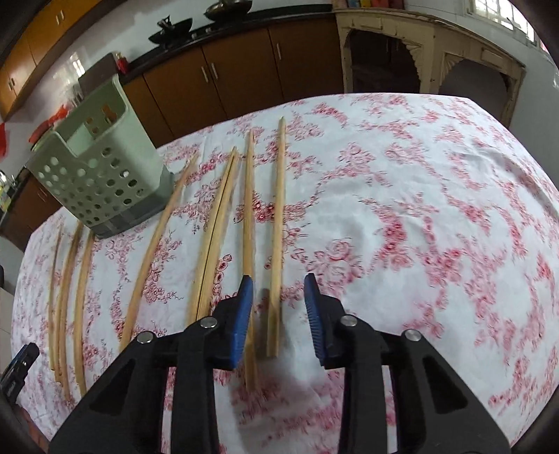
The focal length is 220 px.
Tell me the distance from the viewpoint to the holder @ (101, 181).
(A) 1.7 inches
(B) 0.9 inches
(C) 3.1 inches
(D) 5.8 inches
(D) 5.8 inches
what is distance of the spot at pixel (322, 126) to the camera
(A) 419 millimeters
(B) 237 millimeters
(B) 237 millimeters
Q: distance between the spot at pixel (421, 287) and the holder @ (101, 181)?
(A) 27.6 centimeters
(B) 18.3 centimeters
(A) 27.6 centimeters
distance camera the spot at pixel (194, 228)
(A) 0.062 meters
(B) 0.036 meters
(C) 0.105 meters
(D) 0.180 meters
(D) 0.180 meters
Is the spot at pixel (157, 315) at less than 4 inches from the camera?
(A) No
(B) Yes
(A) No
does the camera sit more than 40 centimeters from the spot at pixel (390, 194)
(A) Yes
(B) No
(B) No
